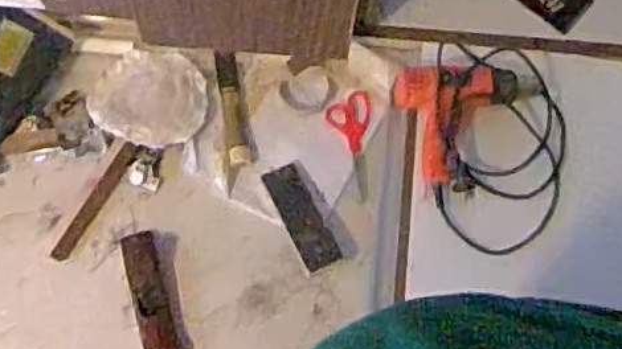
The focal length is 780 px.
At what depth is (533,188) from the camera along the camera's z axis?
3.881 ft

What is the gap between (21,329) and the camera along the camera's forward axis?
1.122 metres

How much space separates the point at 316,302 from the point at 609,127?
0.510m

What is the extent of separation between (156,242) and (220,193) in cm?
12.0

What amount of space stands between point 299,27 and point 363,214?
65.1 centimetres

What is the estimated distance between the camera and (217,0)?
1.775 ft

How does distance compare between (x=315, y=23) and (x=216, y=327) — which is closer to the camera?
(x=315, y=23)

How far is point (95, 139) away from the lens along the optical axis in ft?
3.965

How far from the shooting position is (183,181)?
3.916 feet

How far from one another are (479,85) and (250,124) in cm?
36.2

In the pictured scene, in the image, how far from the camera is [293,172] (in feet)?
3.997

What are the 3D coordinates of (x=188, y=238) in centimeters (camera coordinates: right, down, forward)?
(-18.3, 9.6, 116.7)

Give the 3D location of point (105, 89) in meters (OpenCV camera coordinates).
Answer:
(-0.323, -0.134, 1.216)

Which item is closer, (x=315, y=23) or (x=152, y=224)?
(x=315, y=23)

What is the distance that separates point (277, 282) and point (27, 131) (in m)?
0.451

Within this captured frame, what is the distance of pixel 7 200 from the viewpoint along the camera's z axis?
1.161 m

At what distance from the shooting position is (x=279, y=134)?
4.039 ft

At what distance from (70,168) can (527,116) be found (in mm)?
708

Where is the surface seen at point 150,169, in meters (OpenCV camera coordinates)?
(-0.247, -0.007, 1.192)

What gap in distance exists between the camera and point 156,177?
3.913ft
